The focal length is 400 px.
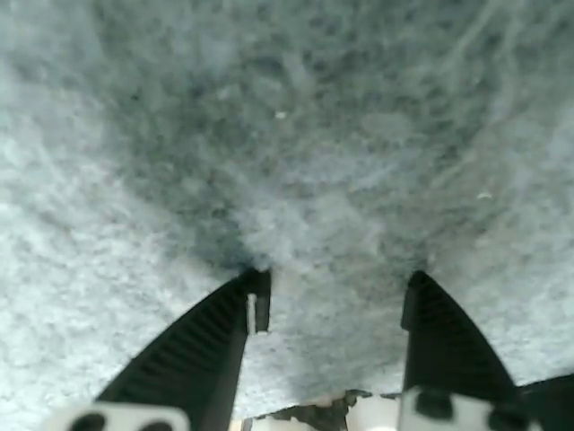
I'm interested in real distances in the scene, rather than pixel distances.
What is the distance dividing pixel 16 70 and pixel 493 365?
103 millimetres

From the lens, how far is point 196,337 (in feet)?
0.311

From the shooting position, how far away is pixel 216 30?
59 millimetres

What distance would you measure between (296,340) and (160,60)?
10.8 centimetres

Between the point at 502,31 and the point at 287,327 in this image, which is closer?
the point at 502,31

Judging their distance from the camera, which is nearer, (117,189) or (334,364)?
(117,189)

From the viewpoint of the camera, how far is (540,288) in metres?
0.127

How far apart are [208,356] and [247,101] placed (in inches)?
2.28

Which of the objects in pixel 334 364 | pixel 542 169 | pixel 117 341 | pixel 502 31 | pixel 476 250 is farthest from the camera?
pixel 334 364

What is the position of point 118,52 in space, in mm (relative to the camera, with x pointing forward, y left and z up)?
(61, 25, 25)

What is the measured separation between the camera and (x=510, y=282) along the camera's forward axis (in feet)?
0.401

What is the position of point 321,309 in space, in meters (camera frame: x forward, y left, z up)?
(0.127, -0.011, -0.029)

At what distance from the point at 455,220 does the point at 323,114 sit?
0.152 feet

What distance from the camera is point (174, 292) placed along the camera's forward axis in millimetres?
110

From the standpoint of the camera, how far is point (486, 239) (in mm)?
104

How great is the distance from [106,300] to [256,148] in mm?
66

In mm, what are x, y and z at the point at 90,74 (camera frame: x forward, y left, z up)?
(63, 31, 22)

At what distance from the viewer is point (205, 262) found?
103mm

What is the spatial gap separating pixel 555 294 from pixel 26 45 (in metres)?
0.153

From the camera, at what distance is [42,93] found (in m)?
0.065

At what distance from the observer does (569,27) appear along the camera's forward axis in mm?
62

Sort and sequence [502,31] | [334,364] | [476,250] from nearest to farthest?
[502,31] → [476,250] → [334,364]

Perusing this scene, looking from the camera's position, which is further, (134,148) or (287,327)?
(287,327)
